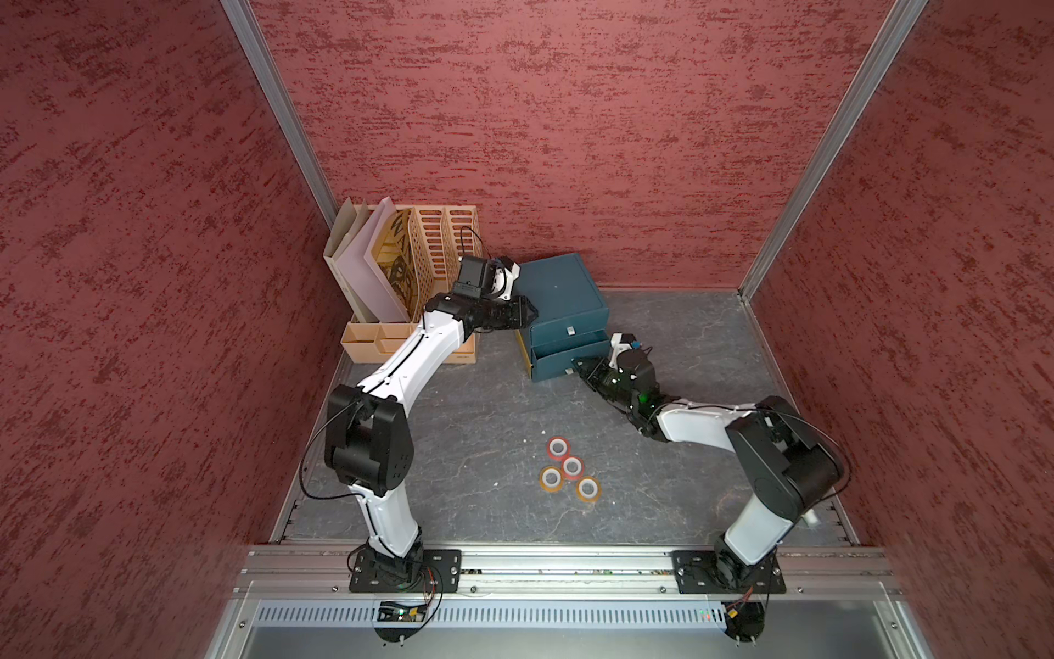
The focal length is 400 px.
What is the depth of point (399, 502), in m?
0.587
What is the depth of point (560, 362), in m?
0.906
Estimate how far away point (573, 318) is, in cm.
86.8
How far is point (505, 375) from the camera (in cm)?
104.3
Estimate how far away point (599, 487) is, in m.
0.856
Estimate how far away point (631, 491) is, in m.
0.856
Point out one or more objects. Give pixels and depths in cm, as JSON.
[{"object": "aluminium front rail", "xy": [516, 575], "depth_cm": 76.7}, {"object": "orange tape roll", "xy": [588, 489], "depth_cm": 85.9}, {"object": "beige folder", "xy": [350, 219], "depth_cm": 97.9}, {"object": "yellow patterned book", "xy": [398, 252], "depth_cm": 102.9}, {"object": "pink folder", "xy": [353, 261], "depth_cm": 91.2}]
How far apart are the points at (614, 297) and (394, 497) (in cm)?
85.3
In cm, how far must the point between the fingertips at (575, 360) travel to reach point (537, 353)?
9.3
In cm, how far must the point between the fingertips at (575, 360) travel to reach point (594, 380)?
10.6
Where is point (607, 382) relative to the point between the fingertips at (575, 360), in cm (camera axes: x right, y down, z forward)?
5.5, 3.5, -11.3
